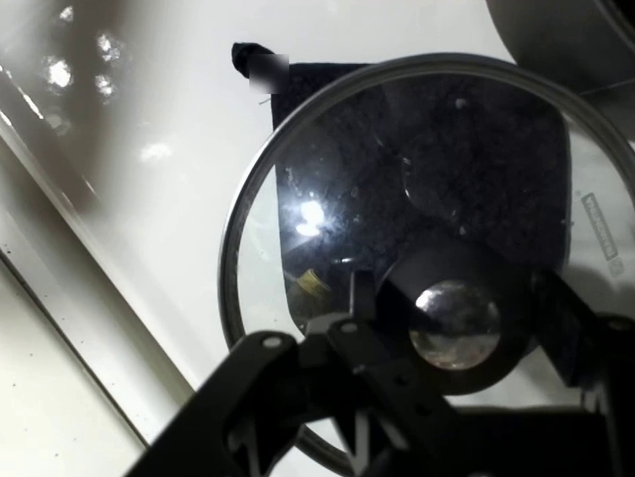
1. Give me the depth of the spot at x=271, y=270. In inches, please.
8.4 inches
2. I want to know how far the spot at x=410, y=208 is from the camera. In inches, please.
7.8 inches
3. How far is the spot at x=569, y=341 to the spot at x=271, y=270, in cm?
12.2 centimeters
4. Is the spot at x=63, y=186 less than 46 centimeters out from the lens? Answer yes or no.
Yes
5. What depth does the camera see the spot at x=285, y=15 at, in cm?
26.1 centimeters
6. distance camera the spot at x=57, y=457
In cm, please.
31.1 centimeters
